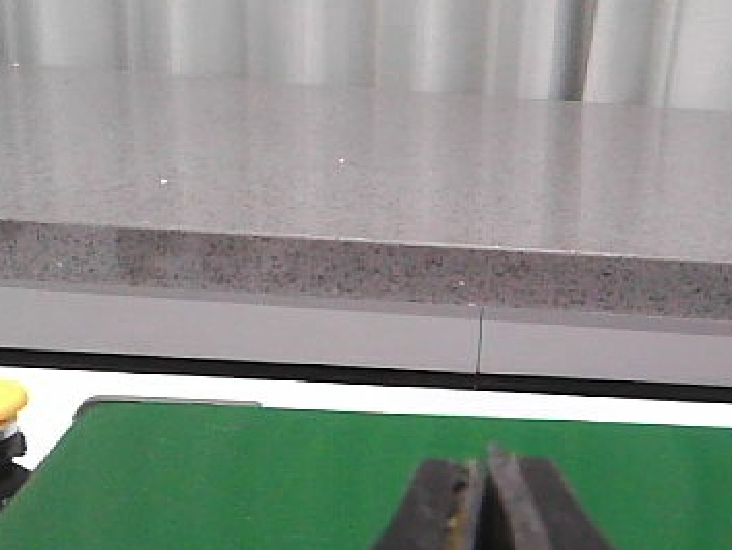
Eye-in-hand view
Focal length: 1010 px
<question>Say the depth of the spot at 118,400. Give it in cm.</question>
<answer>It's roughly 46.2 centimetres from the lens.</answer>
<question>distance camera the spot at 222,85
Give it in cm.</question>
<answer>I'd say 116.5 centimetres.</answer>
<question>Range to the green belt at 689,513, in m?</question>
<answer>Close to 0.375 metres.</answer>
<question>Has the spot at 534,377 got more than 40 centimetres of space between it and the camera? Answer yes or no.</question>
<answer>Yes.</answer>
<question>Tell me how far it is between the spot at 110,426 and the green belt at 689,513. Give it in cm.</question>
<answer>Approximately 24.0 centimetres.</answer>
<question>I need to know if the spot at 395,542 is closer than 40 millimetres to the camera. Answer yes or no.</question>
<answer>No.</answer>
